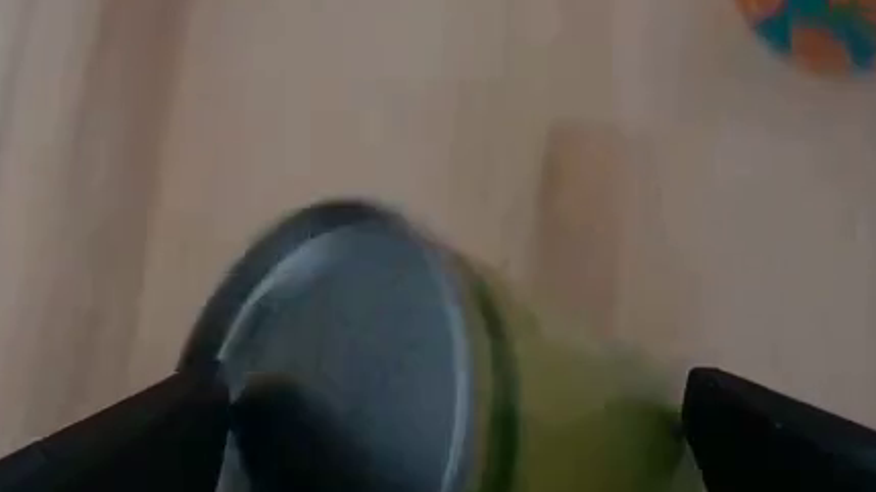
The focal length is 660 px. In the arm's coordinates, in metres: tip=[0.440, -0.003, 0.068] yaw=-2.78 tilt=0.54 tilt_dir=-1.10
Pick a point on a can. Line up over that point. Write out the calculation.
Can: pixel (456, 448)
Where the gripper would land: (473, 403)
Error right in the image: about -0.002 m
Error up in the image: about -0.007 m
Image right, in the arm's axes = (cos(yaw), sin(yaw)) = (cos(-2.78), sin(-2.78)) = (-0.935, -0.354)
Image up, in the arm's axes = (-sin(yaw), cos(yaw)) = (0.354, -0.935)
Move = error right * image right + error up * image up = -0.002 * (-0.935, -0.354) + (-0.007) * (0.354, -0.935) = (-0.001, 0.007) m
New position = tip + move = (0.440, -0.003) + (-0.001, 0.007) = (0.439, 0.004) m
Length of the move = sqrt((-0.001)^2 + 0.007^2) = 0.007 m
Already lined up (within 0.02 m)? 0.007 < 0.02, so yes
